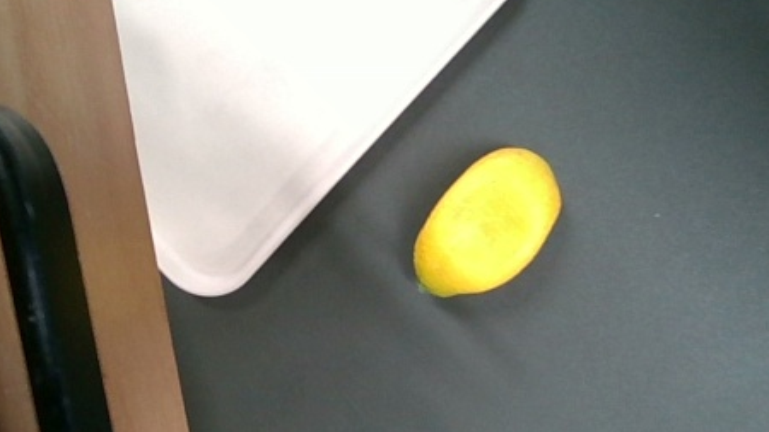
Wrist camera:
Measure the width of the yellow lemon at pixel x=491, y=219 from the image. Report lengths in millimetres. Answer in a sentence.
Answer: Measured across, the yellow lemon at pixel x=491, y=219 comes to 55 mm.
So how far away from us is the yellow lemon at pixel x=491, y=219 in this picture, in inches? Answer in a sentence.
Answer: From the lens, the yellow lemon at pixel x=491, y=219 is about 12.7 in away.
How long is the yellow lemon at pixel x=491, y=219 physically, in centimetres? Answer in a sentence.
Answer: The longest side of the yellow lemon at pixel x=491, y=219 is approximately 8.8 cm.
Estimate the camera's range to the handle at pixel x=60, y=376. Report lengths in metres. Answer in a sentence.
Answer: Looking through the camera, the handle at pixel x=60, y=376 is about 0.109 m away.
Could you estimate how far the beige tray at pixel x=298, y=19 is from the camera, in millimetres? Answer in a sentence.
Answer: Looking through the camera, the beige tray at pixel x=298, y=19 is about 360 mm away.
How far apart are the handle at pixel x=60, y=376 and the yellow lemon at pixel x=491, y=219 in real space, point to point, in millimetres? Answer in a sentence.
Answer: The actual distance between the handle at pixel x=60, y=376 and the yellow lemon at pixel x=491, y=219 is close to 247 mm.
